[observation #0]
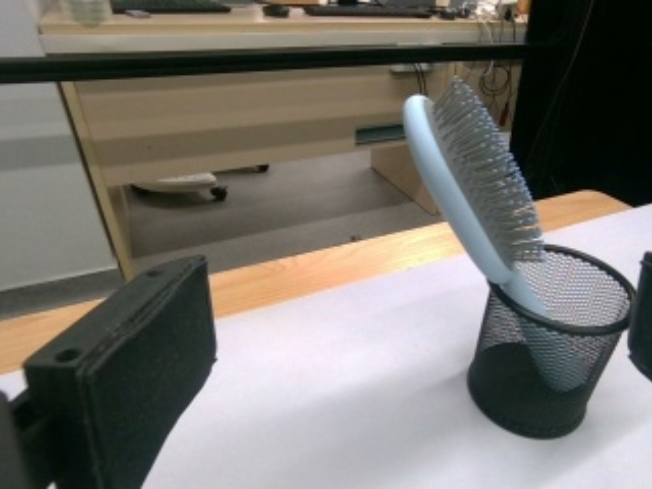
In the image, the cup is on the right.
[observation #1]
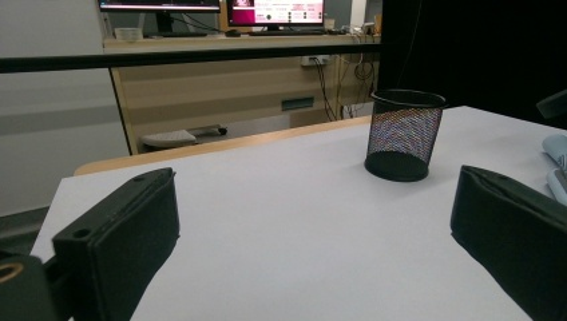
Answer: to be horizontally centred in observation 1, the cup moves left.
